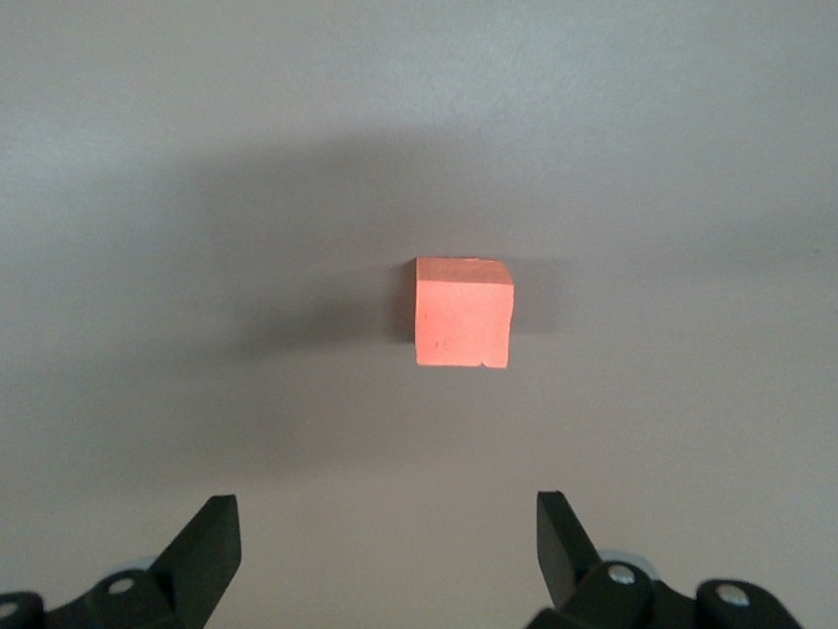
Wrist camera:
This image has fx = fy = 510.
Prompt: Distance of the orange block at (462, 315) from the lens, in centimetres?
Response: Close to 32.9 centimetres.

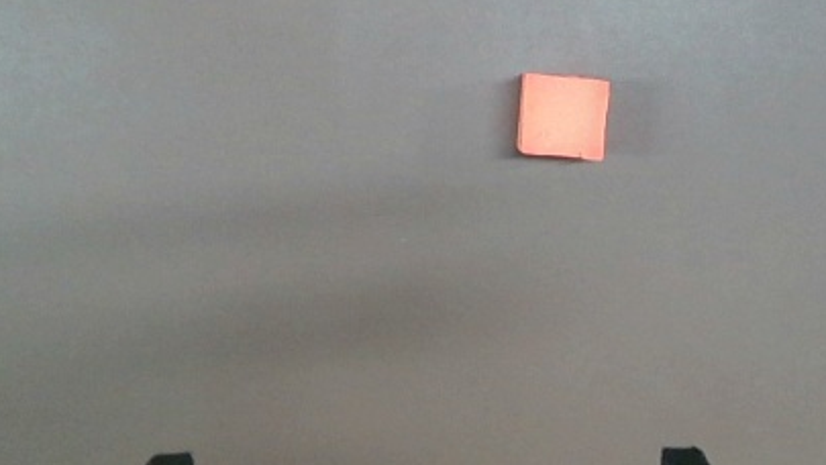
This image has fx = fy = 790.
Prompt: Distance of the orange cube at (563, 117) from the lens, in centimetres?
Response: Close to 59.1 centimetres.

